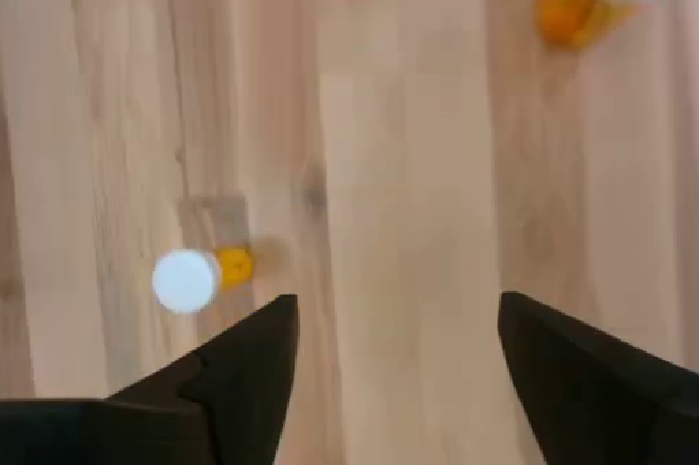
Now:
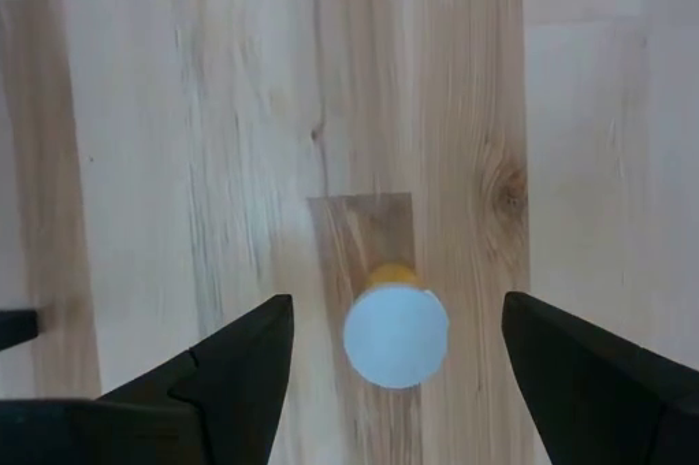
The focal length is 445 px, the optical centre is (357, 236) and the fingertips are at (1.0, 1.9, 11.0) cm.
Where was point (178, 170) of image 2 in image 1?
[84, 182]
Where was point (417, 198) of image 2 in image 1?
[250, 199]
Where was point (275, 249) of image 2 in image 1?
[152, 238]
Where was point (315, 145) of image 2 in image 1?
[178, 165]
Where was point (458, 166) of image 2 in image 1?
[278, 178]
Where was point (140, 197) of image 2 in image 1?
[57, 203]
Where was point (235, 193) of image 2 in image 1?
[124, 198]
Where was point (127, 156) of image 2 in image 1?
[48, 173]
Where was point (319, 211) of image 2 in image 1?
[182, 210]
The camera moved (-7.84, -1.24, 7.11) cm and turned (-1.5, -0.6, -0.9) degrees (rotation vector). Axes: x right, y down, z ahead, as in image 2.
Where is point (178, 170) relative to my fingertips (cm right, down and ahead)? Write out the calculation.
Match in image 1: (84, 182)
Lens distortion: small
Without the rotation = (84, 182) rotated by (1.5, 0.6, 0.9) degrees = (90, 166)
Shift in x = 90 - 178 = -88 px
Pixels from centre = 90 - 357 = -267 px
Depth = (focal length · move right - pixels from centre · move ahead) / shift = (445 · (-7.84) - (-267) · 7.11) / (-88) = (-3488.8 - (-1898.37)) / (-88) = -1590.43 / (-88) = 18.1 cm
Right of the camera = (x - centre x) · depth / focal length = (178 - 357) · 18.1 / 445 = -7.3 cm
Down from the camera = (y - centre y) · depth / focal length = (170 - 236) · 18.1 / 445 = -2.7 cm
Offset = (right, down, depth) - fingertips = (-7.3, -2.7, 18.1) - (1.0, 1.9, 11.0) = (-8.3, -4.6, 7.1) cm
Between the fingers? no
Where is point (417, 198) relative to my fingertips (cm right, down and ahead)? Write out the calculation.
Match in image 1: (250, 199)
Lens distortion: small
Without the rotation = (250, 199) rotated by (1.5, 0.6, 0.9) degrees = (255, 186)
Shift in x = 255 - 417 = -162 px
Pixels from centre = 255 - 357 = -102 px
Depth = (focal length · move right - pixels from centre · move ahead) / shift = (445 · (-7.84) - (-102) · 7.11) / (-162) = (-3488.8 - (-725.22)) / (-162) = -2763.58 / (-162) = 17.1 cm
Right of the camera = (x - centre x) · depth / focal length = (417 - 357) · 17.1 / 445 = 2.3 cm
Down from the camera = (y - centre y) · depth / focal length = (198 - 236) · 17.1 / 445 = -1.5 cm
Offset = (right, down, depth) - fingertips = (2.3, -1.5, 17.1) - (1.0, 1.9, 11.0) = (1.3, -3.4, 6.1) cm
Between the fingers? no
